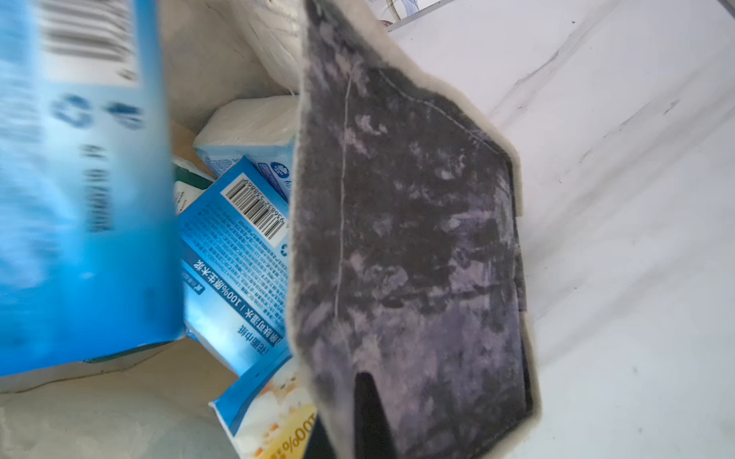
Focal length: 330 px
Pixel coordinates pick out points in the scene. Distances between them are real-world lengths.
- Euclidean distance pixel (105, 82) to pixel (539, 335): 31.0 centimetres.
- camera proximity pixel (706, 72) vs pixel (479, 208): Pixel (479, 208).
- pixel (105, 82) depth estimate: 8.4 centimetres.
